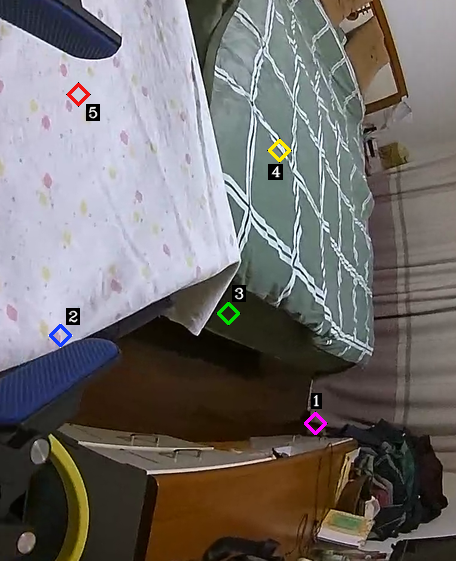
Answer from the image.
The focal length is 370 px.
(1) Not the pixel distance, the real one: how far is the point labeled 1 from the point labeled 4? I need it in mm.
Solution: ~2265 mm
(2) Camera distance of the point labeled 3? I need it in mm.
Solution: ~1112 mm
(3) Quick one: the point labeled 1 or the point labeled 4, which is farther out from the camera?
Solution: The point labeled 1
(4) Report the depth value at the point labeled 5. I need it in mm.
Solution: ~232 mm
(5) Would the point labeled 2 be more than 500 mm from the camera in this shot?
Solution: No
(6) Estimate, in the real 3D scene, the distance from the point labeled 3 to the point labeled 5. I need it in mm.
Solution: ~918 mm
